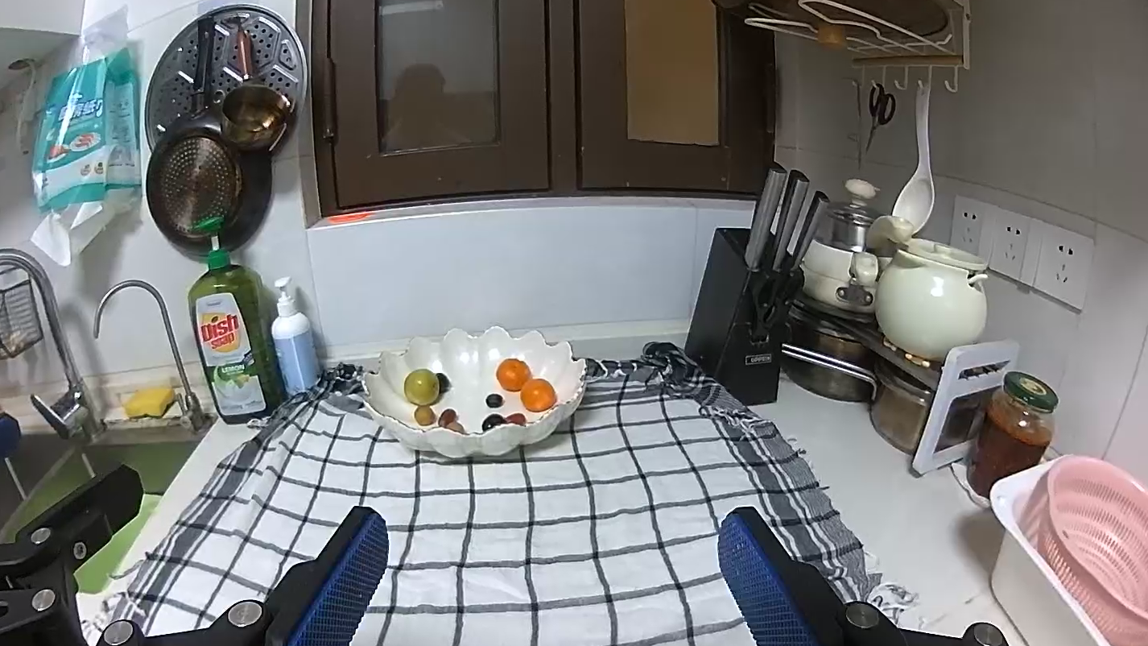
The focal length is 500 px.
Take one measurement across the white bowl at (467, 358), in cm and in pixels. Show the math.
Physical size ≈ 28.0 cm
Edges: (365, 397), (584, 388)
Size in pixels = sqrt((584 - 365)^2 + (397 - 388)^2) = 219 px
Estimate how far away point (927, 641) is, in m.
0.062
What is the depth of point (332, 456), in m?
0.569
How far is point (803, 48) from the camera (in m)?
0.613
